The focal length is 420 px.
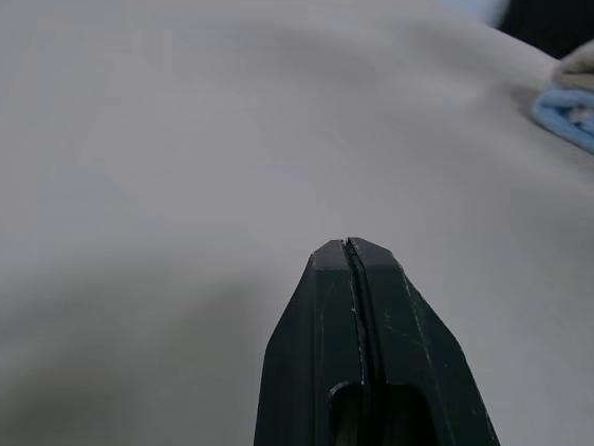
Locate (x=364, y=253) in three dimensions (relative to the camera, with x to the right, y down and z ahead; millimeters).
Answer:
(13, 6, 84)

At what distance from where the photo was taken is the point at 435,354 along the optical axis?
6.2cm

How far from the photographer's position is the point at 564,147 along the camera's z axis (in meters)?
0.343

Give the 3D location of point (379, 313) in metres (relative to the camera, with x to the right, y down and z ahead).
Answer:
(0.013, 0.014, 0.066)

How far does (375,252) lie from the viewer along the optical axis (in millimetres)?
85

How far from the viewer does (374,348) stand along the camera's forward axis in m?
0.062

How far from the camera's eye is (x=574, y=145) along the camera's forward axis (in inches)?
13.85

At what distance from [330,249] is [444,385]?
1.51 inches

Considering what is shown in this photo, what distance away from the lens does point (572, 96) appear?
1.133ft

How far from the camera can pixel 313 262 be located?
0.081 metres

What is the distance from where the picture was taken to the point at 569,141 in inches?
13.97

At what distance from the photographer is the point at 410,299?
0.070 m

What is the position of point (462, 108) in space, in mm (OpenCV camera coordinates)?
(143, -99, 355)
